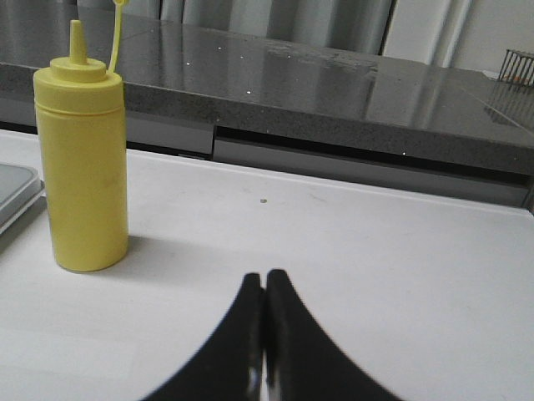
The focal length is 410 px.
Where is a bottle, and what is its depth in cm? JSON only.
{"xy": [78, 95], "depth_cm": 28.6}
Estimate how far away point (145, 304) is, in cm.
33.4
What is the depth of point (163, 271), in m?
0.372
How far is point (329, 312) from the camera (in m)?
0.357
